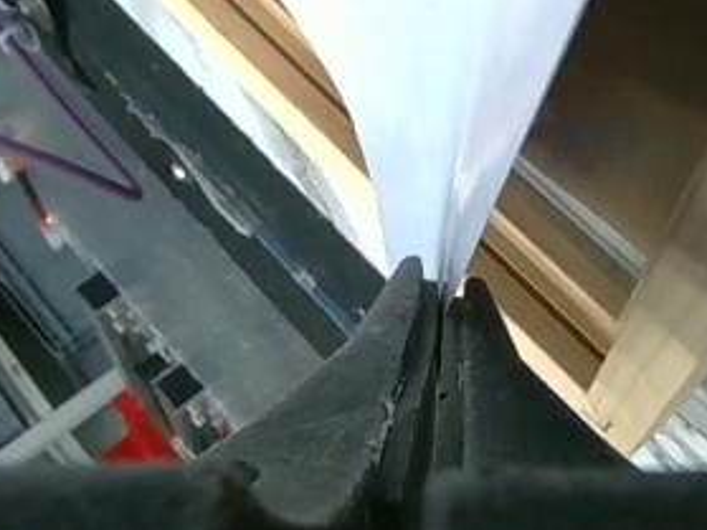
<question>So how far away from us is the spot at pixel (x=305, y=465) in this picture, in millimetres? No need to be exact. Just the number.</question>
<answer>81</answer>
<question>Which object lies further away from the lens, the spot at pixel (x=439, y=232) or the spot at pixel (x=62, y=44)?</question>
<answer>spot at pixel (x=62, y=44)</answer>
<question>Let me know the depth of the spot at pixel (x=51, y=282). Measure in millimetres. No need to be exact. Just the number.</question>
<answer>2311</answer>
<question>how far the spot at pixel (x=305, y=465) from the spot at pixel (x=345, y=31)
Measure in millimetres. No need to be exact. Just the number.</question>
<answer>149</answer>
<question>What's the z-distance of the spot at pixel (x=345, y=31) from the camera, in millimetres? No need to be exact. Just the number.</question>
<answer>214</answer>
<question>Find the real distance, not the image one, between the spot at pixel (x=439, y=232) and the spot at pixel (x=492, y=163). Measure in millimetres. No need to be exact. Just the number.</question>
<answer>16</answer>
